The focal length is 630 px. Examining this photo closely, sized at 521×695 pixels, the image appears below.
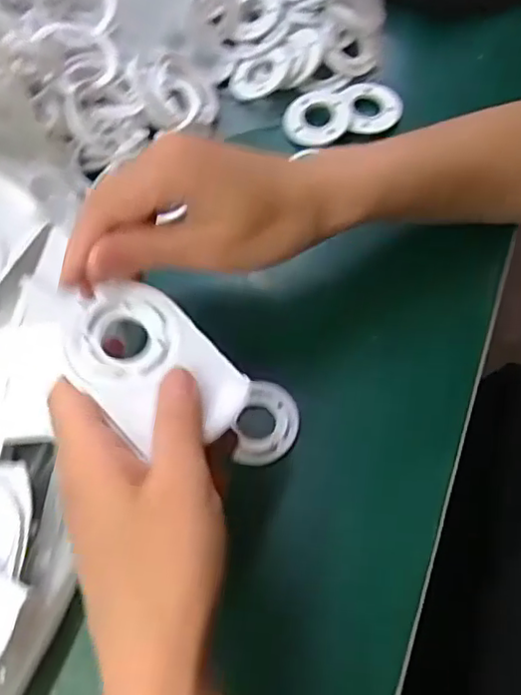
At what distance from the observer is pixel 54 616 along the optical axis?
0.957 feet

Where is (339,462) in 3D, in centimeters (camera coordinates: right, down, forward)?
(4.4, 6.3, 34.7)

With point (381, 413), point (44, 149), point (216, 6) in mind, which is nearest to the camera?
point (381, 413)

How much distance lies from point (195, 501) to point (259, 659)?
0.373 ft

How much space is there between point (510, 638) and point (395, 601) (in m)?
0.062

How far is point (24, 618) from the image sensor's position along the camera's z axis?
0.287m

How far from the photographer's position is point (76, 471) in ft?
0.785

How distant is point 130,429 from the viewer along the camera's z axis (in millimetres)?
266

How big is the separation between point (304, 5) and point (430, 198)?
21.6 centimetres

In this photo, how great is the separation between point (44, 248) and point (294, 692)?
0.859 feet

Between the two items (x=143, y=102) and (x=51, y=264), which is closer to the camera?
(x=51, y=264)

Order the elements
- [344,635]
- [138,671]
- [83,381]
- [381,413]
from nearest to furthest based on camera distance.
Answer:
[138,671], [83,381], [344,635], [381,413]

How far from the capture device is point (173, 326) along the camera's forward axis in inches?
11.32

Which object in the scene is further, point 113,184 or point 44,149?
point 44,149

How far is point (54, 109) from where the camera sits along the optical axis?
412mm

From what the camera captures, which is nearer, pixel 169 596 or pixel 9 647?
pixel 169 596

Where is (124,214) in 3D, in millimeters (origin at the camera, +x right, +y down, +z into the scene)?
(-58, -57, 277)

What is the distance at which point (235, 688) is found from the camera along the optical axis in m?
0.290

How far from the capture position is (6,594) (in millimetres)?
288

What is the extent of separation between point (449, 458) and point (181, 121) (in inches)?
10.49

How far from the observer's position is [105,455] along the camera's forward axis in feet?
0.802

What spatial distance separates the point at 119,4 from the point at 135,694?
1.334 ft

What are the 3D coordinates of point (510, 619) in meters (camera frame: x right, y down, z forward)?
(0.128, 0.139, 0.320)
